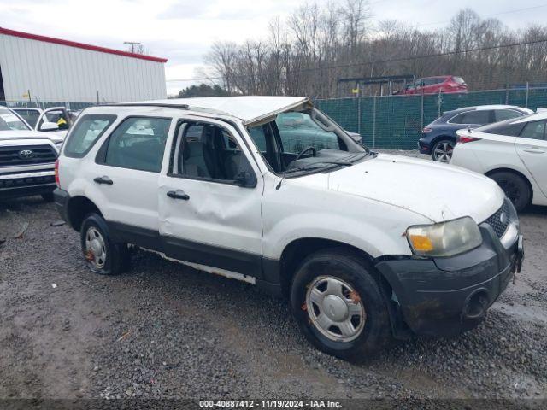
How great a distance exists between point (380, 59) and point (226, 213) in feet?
120

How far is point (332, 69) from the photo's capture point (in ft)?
113

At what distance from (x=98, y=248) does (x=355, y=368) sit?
313 cm

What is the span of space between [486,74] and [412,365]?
36606mm

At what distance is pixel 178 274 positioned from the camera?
5.05 metres

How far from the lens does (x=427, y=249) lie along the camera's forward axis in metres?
2.84

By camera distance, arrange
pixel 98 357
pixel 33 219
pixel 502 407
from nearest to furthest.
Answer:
pixel 502 407 → pixel 98 357 → pixel 33 219

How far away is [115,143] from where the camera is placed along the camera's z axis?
4.70m

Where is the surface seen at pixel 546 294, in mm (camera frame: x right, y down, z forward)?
(2458, 804, 4191)

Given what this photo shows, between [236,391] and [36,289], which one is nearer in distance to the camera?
[236,391]

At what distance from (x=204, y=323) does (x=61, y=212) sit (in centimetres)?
243

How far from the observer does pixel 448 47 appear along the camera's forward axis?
41.1 meters

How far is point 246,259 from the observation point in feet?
11.9

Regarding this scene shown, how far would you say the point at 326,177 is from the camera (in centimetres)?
347

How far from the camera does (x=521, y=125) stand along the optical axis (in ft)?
22.4

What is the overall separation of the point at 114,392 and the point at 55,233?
443 cm

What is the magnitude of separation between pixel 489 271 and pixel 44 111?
1159 cm

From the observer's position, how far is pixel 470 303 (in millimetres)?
2889

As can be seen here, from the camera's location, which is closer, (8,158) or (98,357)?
(98,357)

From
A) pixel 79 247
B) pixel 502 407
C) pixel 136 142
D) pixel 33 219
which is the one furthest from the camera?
pixel 33 219

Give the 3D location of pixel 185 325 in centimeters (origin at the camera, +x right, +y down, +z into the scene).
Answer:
(-74, 100, 388)

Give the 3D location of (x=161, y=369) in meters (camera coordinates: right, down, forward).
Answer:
(-0.79, 1.15, 3.27)
